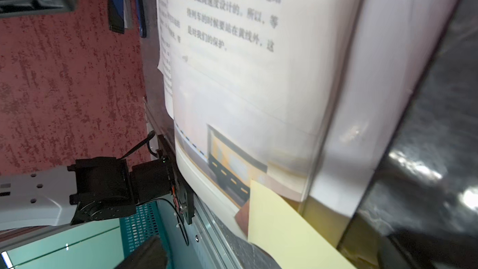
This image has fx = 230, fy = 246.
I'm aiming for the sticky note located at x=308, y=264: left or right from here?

right

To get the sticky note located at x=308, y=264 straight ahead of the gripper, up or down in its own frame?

Down.

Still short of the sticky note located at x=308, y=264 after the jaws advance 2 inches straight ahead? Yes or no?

No.

